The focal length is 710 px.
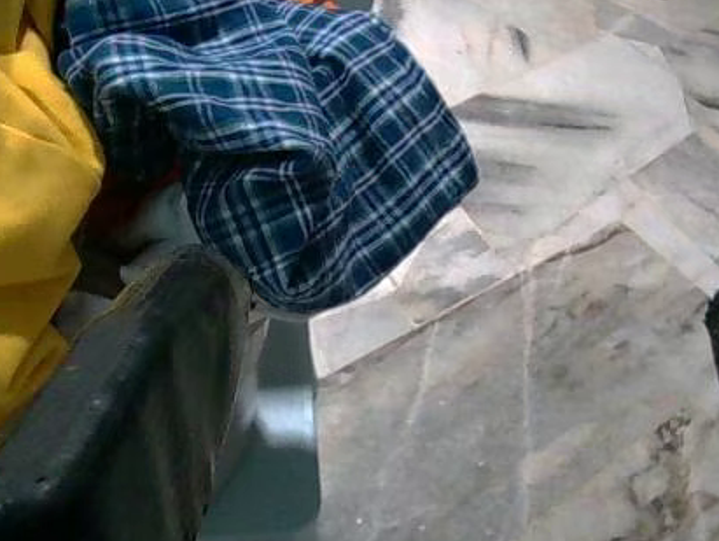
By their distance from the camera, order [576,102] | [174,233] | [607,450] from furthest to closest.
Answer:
1. [576,102]
2. [607,450]
3. [174,233]

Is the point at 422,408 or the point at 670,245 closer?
the point at 422,408

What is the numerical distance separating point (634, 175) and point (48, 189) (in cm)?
110.3

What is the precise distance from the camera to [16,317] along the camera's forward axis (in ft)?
0.786

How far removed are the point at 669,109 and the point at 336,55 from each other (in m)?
1.155

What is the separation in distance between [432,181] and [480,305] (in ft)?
2.337

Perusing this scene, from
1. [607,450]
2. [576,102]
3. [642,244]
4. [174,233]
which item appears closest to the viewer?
[174,233]

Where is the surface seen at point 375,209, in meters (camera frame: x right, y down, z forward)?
(0.007, -0.025, 0.301)

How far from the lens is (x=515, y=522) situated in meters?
0.834

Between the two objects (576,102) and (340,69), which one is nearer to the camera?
(340,69)

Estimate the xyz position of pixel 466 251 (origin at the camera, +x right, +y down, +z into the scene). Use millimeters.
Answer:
(160, -27, 1052)

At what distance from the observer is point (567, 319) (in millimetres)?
1002

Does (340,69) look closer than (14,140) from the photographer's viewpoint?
No

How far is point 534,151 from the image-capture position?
1.184 m

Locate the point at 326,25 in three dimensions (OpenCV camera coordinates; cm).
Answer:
(-1.5, -11.2, 32.9)

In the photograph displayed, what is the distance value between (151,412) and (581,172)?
1181mm

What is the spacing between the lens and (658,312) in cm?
102.4

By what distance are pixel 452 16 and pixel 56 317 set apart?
49.04 inches

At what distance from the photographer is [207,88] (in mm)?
251

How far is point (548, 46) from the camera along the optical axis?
52.96 inches

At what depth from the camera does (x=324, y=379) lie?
91.4 cm

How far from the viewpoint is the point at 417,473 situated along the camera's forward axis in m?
0.856
